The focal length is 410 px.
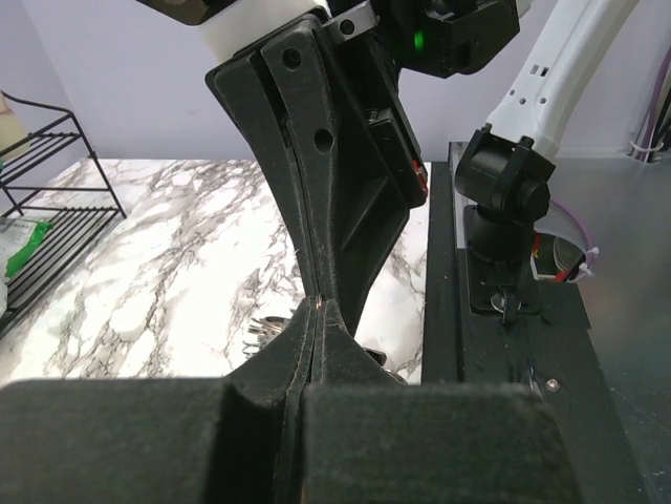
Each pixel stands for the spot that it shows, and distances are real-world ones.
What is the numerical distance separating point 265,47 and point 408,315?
1.093ft

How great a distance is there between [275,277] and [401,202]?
0.325m

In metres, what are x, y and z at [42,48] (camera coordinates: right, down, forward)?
(-0.542, -0.381, 0.744)

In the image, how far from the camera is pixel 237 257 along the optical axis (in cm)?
54.1

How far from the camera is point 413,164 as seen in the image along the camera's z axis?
0.196m

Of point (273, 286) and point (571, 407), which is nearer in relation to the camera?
point (571, 407)

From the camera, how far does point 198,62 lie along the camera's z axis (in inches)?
28.06

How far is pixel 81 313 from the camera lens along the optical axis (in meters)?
0.482

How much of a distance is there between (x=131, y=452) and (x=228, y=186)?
2.287ft

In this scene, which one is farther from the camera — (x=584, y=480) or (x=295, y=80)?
(x=584, y=480)

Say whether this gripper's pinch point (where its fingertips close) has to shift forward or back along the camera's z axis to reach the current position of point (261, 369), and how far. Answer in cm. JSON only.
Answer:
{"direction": "back", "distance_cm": 6.5}

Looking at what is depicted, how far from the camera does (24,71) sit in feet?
2.347

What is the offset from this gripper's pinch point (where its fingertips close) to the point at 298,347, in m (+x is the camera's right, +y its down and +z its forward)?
(-0.003, 0.003, -0.051)

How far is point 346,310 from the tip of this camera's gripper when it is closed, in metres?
0.019

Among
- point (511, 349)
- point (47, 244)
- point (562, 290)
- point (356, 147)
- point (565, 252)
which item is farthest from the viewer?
point (47, 244)

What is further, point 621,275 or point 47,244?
point 47,244

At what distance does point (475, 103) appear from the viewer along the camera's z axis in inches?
26.65

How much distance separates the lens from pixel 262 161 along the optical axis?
17.5cm

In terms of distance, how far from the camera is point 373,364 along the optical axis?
3.42 inches

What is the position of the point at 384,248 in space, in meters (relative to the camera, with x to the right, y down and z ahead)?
(0.022, -0.004, 0.195)

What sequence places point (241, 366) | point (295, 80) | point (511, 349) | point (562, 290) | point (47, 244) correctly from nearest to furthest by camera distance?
point (241, 366), point (295, 80), point (511, 349), point (562, 290), point (47, 244)

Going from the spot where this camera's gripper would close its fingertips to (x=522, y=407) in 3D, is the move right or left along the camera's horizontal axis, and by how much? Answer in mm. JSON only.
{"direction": "right", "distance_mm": 21}

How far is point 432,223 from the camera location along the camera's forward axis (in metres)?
0.565

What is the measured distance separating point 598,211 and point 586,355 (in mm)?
259

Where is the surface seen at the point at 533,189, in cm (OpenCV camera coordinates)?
(18.4, -6.4, 38.6)

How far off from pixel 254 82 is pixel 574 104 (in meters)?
0.345

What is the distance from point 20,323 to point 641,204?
0.805 m
